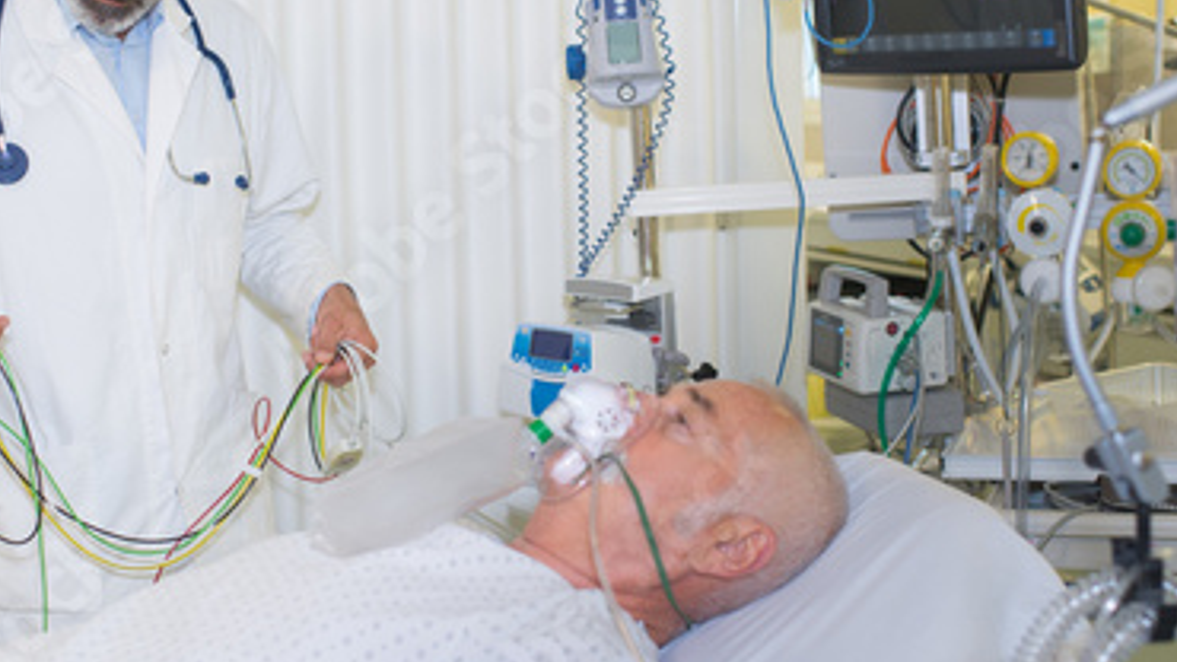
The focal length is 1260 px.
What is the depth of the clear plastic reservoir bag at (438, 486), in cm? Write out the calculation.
Edge pixels: (311, 533), (534, 436)
True size ~ 30.9 cm
Apparent size = sqrt((534 - 311)**2 + (533 - 436)**2) = 243 px
Distance from the camera = focal length * true size / apparent size = 1260 * 30.9 / 243 = 160.2 cm
